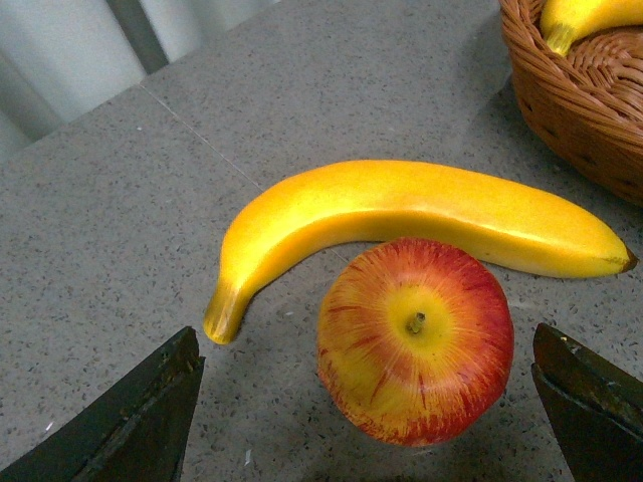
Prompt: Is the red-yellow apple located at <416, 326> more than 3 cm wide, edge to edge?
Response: yep

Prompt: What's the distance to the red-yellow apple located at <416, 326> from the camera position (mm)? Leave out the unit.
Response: 127

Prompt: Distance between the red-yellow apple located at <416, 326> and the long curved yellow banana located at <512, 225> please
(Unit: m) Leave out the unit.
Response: 0.080

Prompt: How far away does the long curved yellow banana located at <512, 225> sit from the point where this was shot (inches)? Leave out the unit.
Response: 6.9

